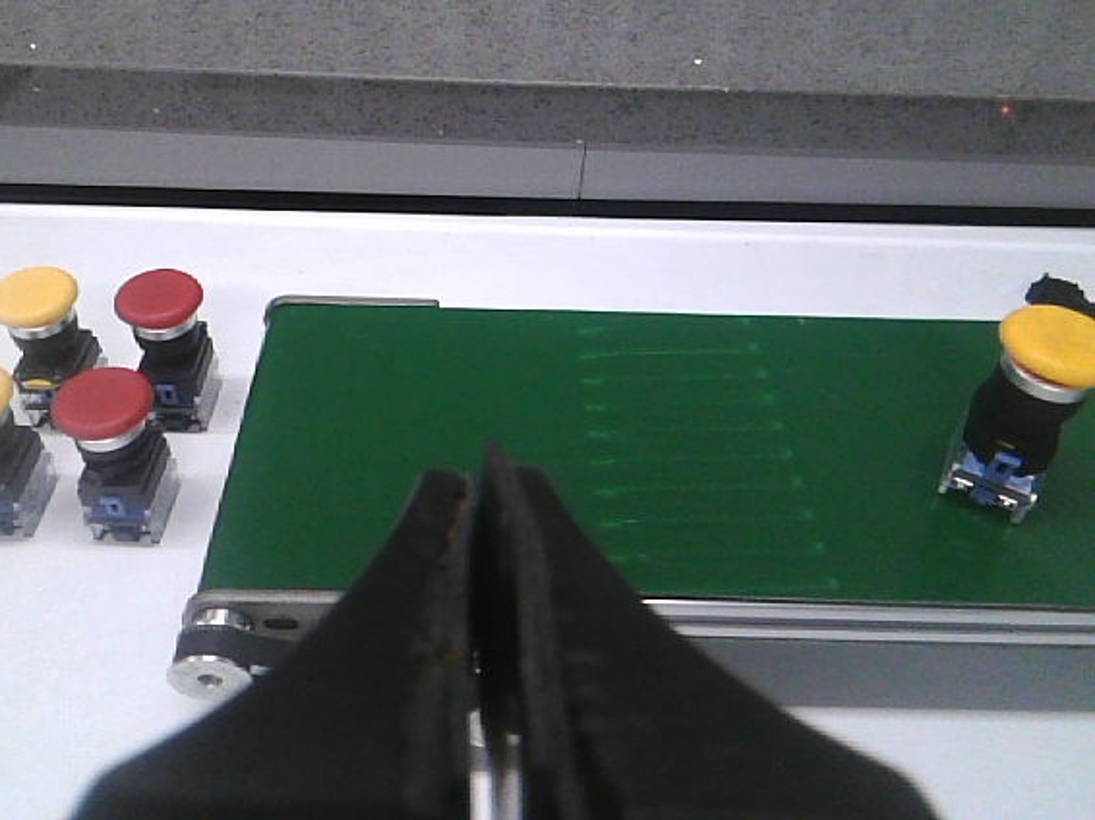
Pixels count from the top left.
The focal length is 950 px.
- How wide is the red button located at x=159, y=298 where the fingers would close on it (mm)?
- 37 mm
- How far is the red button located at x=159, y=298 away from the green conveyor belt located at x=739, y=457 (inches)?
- 10 in
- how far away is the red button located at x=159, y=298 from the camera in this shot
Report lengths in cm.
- 43 cm
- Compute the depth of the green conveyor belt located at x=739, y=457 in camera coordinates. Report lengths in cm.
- 37 cm
